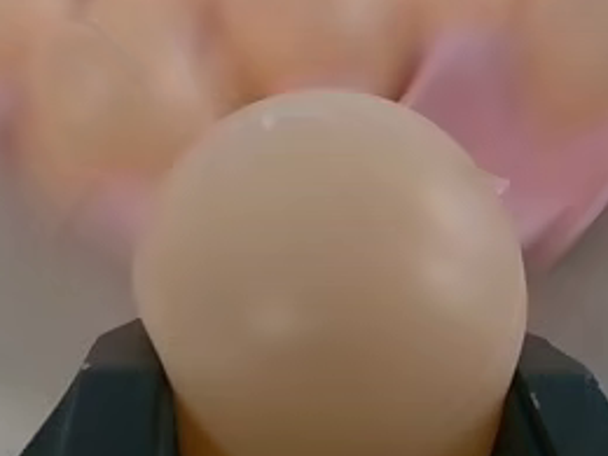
<question>I'd like the distance from the camera to the egg seen at x=328, y=307. Use a full sentence.</question>
<answer>The estimated depth of the egg seen at x=328, y=307 from the camera is 7.3cm.</answer>
<question>How far is the surface at x=12, y=118 to the egg seen at x=328, y=307? Use a full sentence.</question>
<answer>The egg seen at x=328, y=307 lies at a distance from the surface at x=12, y=118 of about 13.4cm.</answer>
<question>The surface at x=277, y=57 is how far from the surface at x=176, y=17? Use a full sentence.</question>
<answer>The straight-line distance between the surface at x=176, y=17 and the surface at x=277, y=57 is 2.4cm.</answer>
<question>Seen from the camera, which is farther off, the surface at x=129, y=328 or the surface at x=277, y=57? Use a full sentence.</question>
<answer>From the camera's viewpoint, the farther of the surface at x=129, y=328 and the surface at x=277, y=57 is the surface at x=277, y=57.</answer>
<question>Range to the surface at x=12, y=118? Use a full sentence.</question>
<answer>As far as I can tell, the surface at x=12, y=118 is 18.8cm from the camera.</answer>
<question>Camera-to-surface at x=50, y=167 range? Use a full sentence.</question>
<answer>The surface at x=50, y=167 sits 17.6cm from the camera.</answer>
<question>How far is the surface at x=99, y=76 from me, looking through this camera? Use a full sentence.</question>
<answer>From the lens, the surface at x=99, y=76 is about 17.5cm away.</answer>
